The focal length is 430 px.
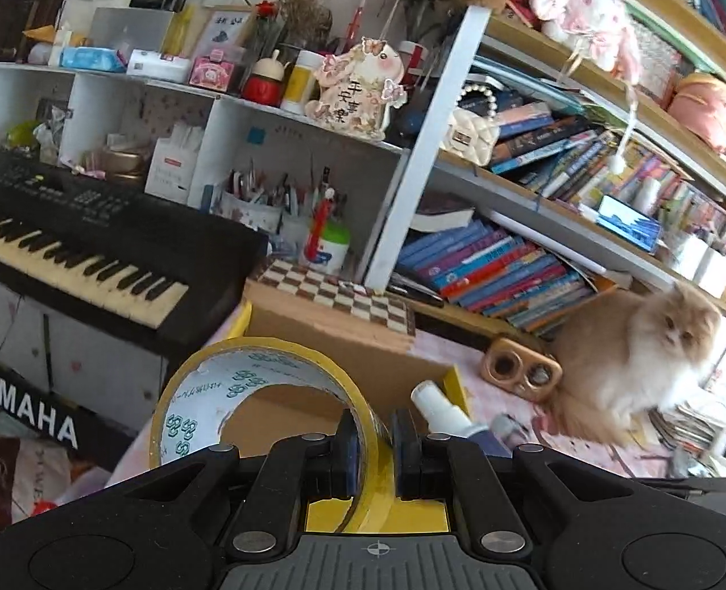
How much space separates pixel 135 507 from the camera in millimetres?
62

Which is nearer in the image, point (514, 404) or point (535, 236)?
point (514, 404)

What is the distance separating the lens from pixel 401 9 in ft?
2.663

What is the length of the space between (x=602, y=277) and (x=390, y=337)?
0.555m

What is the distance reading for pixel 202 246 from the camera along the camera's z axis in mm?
700

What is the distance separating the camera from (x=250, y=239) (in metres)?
0.772

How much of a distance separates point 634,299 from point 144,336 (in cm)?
83.3

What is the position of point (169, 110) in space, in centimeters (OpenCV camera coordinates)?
(-52.4, -50.1, 98.3)

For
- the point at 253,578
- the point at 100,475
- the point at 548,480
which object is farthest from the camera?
the point at 100,475

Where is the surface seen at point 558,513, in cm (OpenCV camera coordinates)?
(3.5, 3.9, 6.2)

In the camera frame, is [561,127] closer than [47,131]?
Yes

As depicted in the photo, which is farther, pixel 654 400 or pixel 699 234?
pixel 699 234

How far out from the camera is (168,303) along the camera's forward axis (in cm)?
57.2

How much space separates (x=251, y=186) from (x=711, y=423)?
119.6 centimetres

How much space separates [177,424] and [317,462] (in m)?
0.077

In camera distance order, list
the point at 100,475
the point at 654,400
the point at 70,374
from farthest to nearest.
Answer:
the point at 70,374 → the point at 100,475 → the point at 654,400

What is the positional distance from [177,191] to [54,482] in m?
0.777

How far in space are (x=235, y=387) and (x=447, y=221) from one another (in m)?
0.706

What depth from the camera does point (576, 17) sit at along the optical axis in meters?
0.591

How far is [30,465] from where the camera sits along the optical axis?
774 millimetres

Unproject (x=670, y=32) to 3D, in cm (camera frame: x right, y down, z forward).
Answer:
(70.9, -63.6, 65.5)

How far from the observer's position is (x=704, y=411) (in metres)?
0.690

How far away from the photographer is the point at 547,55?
66.0cm
